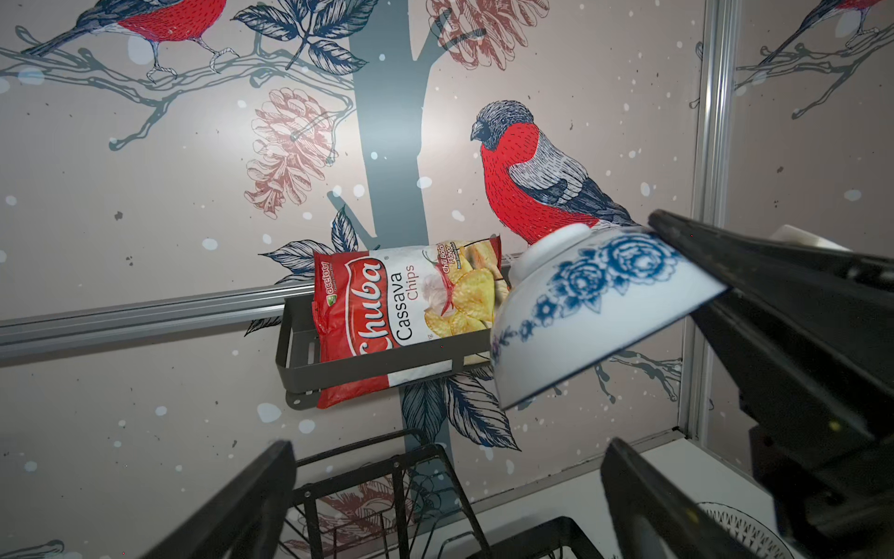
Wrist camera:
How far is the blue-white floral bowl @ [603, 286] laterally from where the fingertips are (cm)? Approximately 5.7 cm to the right.
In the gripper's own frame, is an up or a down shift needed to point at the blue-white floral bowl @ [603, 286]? To aim directly at the blue-white floral bowl @ [603, 286], the end effector must shift, in its own frame, up.
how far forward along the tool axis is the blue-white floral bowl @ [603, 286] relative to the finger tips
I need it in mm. The blue-white floral bowl @ [603, 286] is 35 mm ahead.
